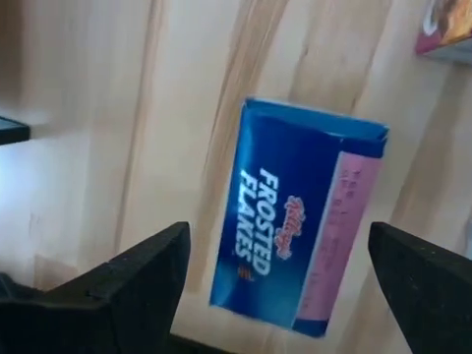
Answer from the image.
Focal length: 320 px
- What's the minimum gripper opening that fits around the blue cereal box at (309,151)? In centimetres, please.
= 4.0
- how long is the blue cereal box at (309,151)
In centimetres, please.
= 6.9
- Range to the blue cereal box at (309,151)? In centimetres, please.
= 9.0
